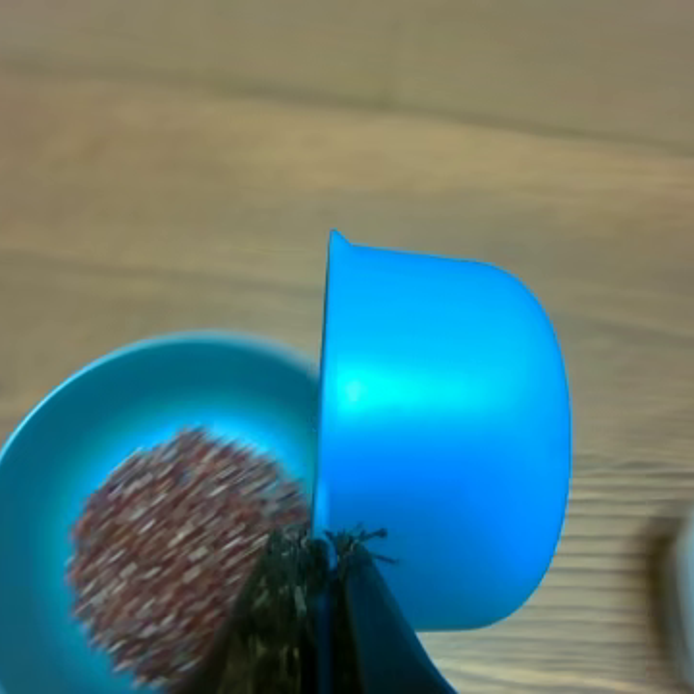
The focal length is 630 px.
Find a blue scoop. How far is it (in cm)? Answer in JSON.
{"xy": [446, 430], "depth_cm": 10.7}
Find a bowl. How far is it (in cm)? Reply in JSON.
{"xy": [224, 382], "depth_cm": 29.6}
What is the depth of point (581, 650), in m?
0.33
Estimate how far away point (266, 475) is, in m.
0.30
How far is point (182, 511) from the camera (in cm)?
28.4
